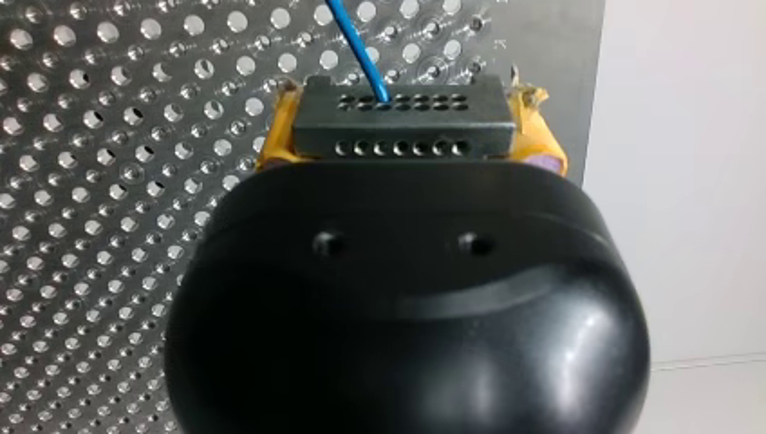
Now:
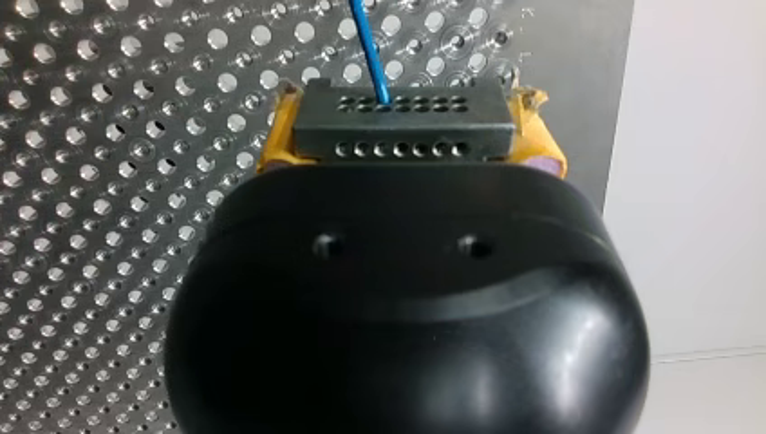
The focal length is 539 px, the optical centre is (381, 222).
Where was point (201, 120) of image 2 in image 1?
[179, 107]
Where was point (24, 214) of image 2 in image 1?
[2, 202]
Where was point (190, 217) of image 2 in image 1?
[169, 205]
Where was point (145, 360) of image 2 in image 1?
[126, 349]
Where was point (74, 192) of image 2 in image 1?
[53, 180]
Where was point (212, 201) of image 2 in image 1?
[190, 189]
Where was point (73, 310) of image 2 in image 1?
[52, 298]
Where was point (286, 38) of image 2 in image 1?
[262, 25]
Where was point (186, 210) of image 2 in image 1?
[165, 198]
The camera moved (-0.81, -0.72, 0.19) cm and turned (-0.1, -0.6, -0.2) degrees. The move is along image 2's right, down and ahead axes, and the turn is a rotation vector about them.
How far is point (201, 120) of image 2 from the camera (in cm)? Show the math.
Same point in image 1: (179, 107)
Lens distortion: small
With the camera's turn undone = (179, 107) rotated by (0.1, 0.6, 0.2) degrees = (186, 106)
Disparity in x = 186 − 201 = -15 px
Pixels from centre = 186 − 381 = -195 px
Depth = (focal length × move right − pixels from centre × move ahead) / disparity = (539 × (-0.81) − (-195) × 0.19) / (-15) = (-436.59 − (-37.05)) / (-15) = -399.54 / (-15) = 26.6 cm
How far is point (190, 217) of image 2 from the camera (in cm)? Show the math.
Same point in image 1: (169, 205)
Lens distortion: small
With the camera's turn undone = (169, 205) rotated by (0.1, 0.6, 0.2) degrees = (176, 203)
Disparity in x = 176 − 190 = -14 px
Pixels from centre = 176 − 381 = -205 px
Depth = (focal length × move right − pixels from centre × move ahead) / disparity = (539 × (-0.81) − (-205) × 0.19) / (-14) = (-436.59 − (-38.95)) / (-14) = -397.64 / (-14) = 28.4 cm
